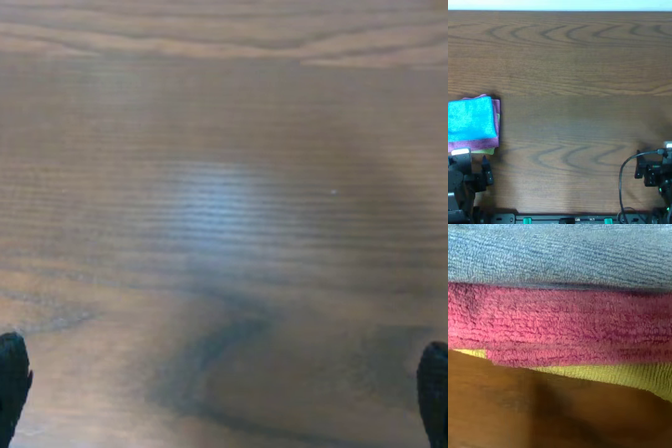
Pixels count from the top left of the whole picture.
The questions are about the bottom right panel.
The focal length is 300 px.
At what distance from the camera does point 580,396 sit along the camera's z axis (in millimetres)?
183

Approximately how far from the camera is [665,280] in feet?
0.423

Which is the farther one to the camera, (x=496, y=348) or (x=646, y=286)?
(x=496, y=348)

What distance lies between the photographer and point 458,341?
0.149 meters

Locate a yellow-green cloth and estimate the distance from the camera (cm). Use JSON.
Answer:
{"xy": [636, 378], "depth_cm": 16.6}

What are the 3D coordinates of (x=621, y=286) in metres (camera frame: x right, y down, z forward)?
(0.027, -0.022, 0.131)

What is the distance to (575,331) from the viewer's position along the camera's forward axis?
0.144m

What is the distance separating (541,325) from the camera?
144mm

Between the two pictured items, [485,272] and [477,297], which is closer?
[485,272]

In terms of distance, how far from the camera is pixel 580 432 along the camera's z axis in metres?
0.175

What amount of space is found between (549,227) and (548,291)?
3.0cm

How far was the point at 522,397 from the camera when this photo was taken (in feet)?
0.611

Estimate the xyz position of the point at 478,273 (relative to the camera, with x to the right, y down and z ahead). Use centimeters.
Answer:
(-3.5, -2.6, 12.7)

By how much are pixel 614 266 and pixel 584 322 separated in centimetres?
3.1

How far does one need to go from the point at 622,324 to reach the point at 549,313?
0.035m

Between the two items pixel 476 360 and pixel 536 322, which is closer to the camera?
pixel 536 322

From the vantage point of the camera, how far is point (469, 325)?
0.145 m

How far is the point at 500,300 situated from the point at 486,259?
28mm
